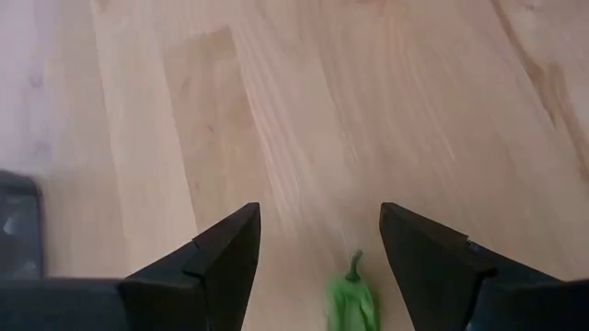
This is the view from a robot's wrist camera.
> What is the separation between the fingertips and the small elongated green toy vegetable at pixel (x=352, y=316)?
2.3 in
